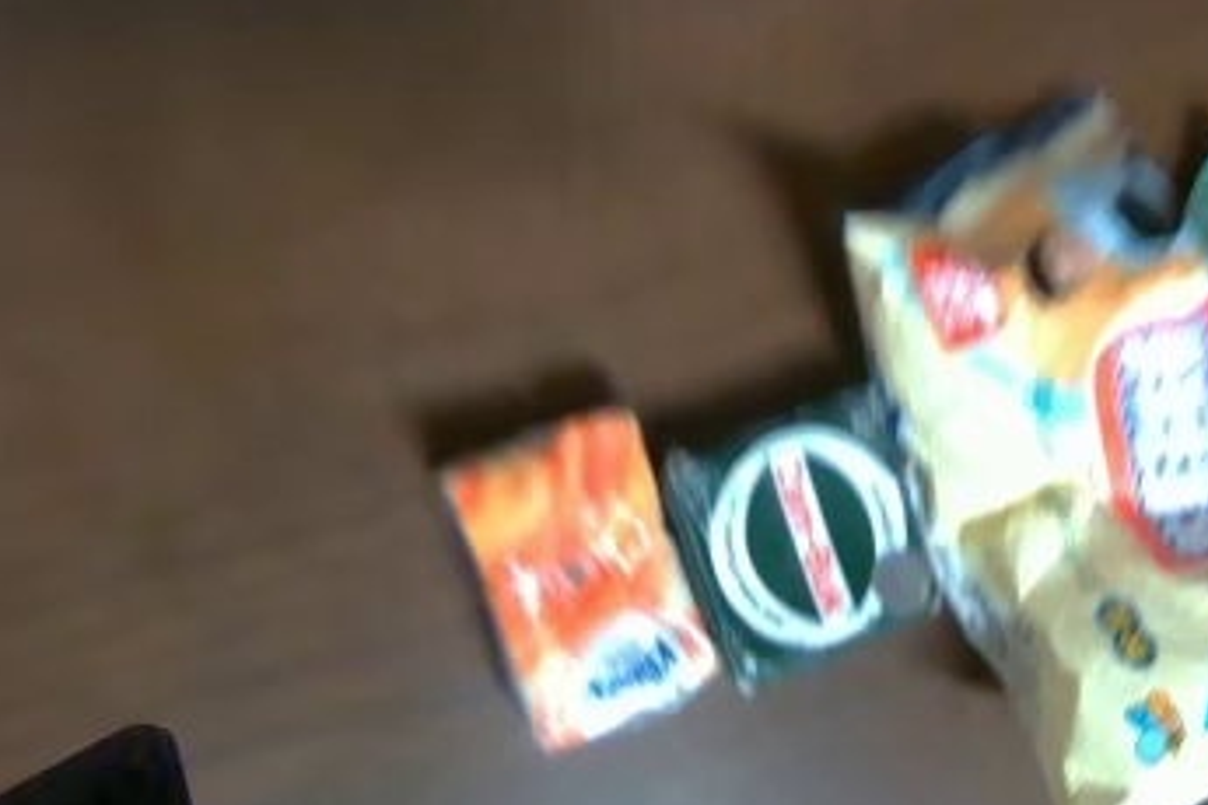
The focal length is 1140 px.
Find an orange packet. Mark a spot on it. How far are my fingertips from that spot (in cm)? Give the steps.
Where the fingertips would meet: at (697, 796), depth ≈ 9.5 cm
Orange packet: at (554, 502), depth ≈ 27.9 cm
Forward = object depth − fingertip depth = 27.9 − 9.5 = 18.4 cm
Right of the fingertips ≈ -3.7 cm
Down from the fingertips ≈ -0.7 cm
Total distance = √(forward² + right² + down²) = √(18.4² + (-3.7)² + (-0.7)²) = 18.8 cm
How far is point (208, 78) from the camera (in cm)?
29.1
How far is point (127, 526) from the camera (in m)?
0.278
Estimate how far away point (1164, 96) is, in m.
0.372
